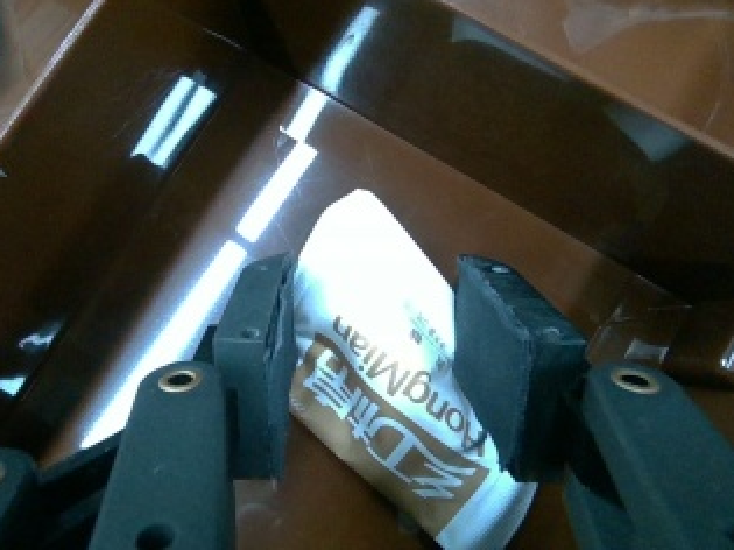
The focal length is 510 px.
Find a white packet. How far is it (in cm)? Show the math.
Position in the image: (376, 399)
Edge pixels: (302, 421), (451, 359)
Size in pixels = √((451 − 302)² + (421 − 359)²) = 161 px
Real size ≈ 3.2 cm
Depth = focal length × real size / size in pixels = 510 × 3.2 / 161 = 10.1 cm
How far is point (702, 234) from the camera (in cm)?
8.5
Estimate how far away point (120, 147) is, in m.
0.096
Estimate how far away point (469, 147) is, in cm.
10.4
